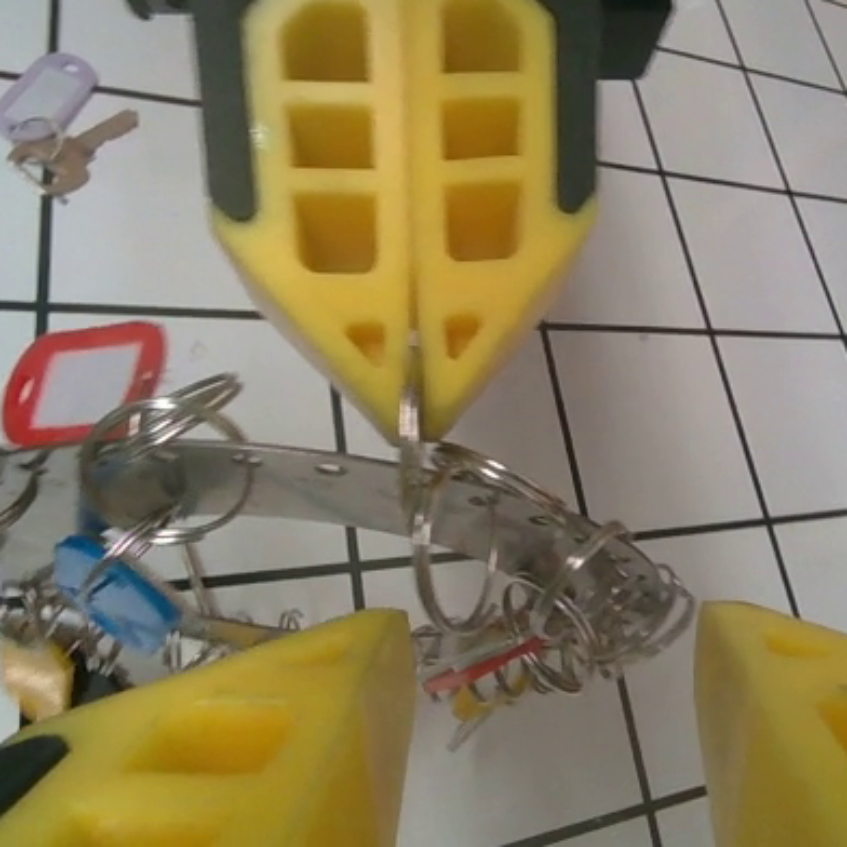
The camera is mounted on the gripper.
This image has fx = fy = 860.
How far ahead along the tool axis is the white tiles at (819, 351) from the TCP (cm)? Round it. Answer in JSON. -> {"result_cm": 35}
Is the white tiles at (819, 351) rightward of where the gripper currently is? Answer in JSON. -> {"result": true}
